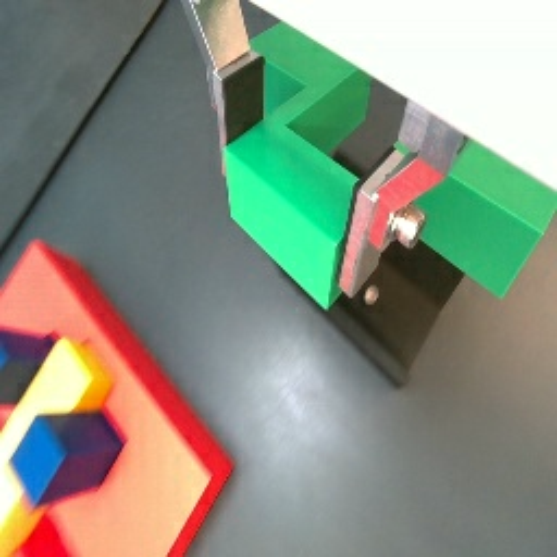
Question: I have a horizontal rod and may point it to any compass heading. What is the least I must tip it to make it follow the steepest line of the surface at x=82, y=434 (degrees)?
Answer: 89 deg

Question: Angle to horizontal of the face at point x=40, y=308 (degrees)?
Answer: 0 deg

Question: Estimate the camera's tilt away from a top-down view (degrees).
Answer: 19 deg

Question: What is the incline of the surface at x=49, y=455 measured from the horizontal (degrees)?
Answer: 1 deg

